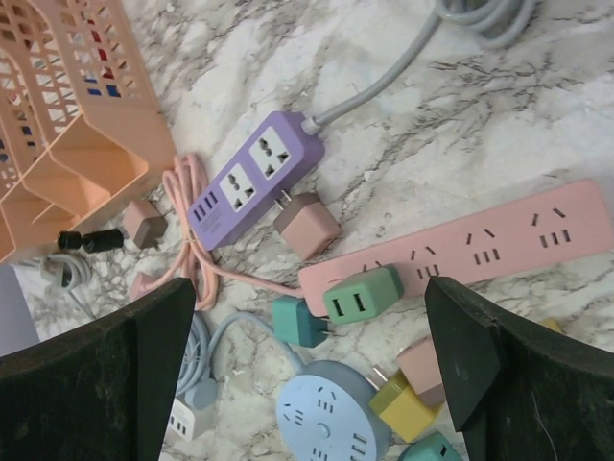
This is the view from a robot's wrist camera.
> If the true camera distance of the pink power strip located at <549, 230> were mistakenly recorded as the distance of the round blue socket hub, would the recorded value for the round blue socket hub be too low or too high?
Too low
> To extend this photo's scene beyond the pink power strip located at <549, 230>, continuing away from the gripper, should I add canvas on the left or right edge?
Right
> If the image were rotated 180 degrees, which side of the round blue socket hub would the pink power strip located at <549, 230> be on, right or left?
Left
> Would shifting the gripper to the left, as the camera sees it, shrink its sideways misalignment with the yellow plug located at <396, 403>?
No
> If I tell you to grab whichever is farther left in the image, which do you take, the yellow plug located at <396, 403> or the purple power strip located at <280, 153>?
The purple power strip
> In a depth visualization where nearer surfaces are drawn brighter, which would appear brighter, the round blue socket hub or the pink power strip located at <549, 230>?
The pink power strip
